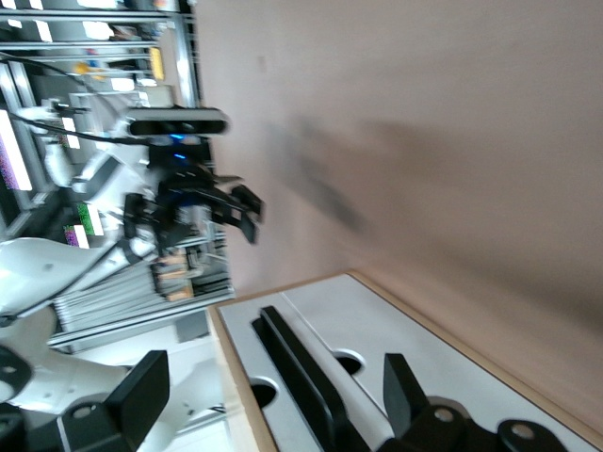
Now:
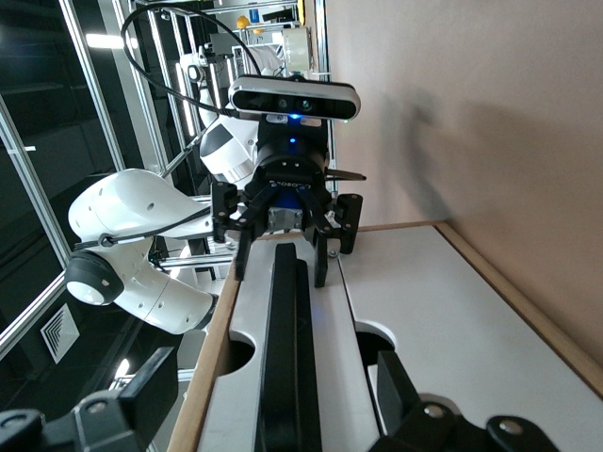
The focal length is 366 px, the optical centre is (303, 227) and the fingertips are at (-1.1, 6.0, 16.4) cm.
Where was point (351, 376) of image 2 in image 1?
[349, 385]
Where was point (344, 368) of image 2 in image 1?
[343, 383]
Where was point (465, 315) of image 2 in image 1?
[394, 333]
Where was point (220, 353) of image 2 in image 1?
[253, 394]
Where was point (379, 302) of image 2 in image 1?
[340, 336]
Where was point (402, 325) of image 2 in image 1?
[362, 348]
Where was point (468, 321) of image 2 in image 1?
[397, 336]
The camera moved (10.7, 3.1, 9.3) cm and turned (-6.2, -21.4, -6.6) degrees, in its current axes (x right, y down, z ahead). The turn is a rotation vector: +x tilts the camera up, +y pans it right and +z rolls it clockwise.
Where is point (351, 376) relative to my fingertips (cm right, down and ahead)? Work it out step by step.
Match in image 1: (349, 385)
Lens distortion: small
Corrected for the turn = (349, 385) rotated by (6.2, 21.4, 6.6) degrees = (478, 367)
Shift in x = 478 − 351 = 127 px
Pixels from centre = 478 − 303 = 175 px
Depth = (focal length × move right − pixels from centre × move ahead) / shift = (366 × 10.7 − 175 × 9.3) / 127 = (3916.2 − 1627.5) / 127 = 2288.7 / 127 = 18.0 cm
Right of the camera = (x − centre x) × depth / focal length = (351 − 303) × 18.0 / 366 = 2.4 cm
Down from the camera = (y − centre y) × depth / focal length = (376 − 227) × 18.0 / 366 = 7.3 cm
From the fingertips = (right, down, depth) − fingertips = (2.4, 7.3, 18.0) − (-1.1, 6.0, 16.4) = (3.5, 1.3, 1.6) cm
Would the fingertips close on that exact spot? maybe
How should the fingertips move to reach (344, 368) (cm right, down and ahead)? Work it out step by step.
Match in image 1: (343, 383)
Lens distortion: small
Corrected for the turn = (343, 383) rotated by (6.2, 21.4, 6.6) degrees = (471, 364)
Shift in x = 471 − 344 = 127 px
Pixels from centre = 471 − 303 = 168 px
Depth = (focal length × move right − pixels from centre × move ahead) / shift = (366 × 10.7 − 168 × 9.3) / 127 = (3916.2 − 1562.4) / 127 = 2353.8 / 127 = 18.5 cm
Right of the camera = (x − centre x) × depth / focal length = (344 − 303) × 18.5 / 366 = 2.1 cm
Down from the camera = (y − centre y) × depth / focal length = (368 − 227) × 18.5 / 366 = 7.1 cm
From the fingertips = (right, down, depth) − fingertips = (2.1, 7.1, 18.5) − (-1.1, 6.0, 16.4) = (3.2, 1.1, 2.1) cm
Would the fingertips close on that exact spot? no
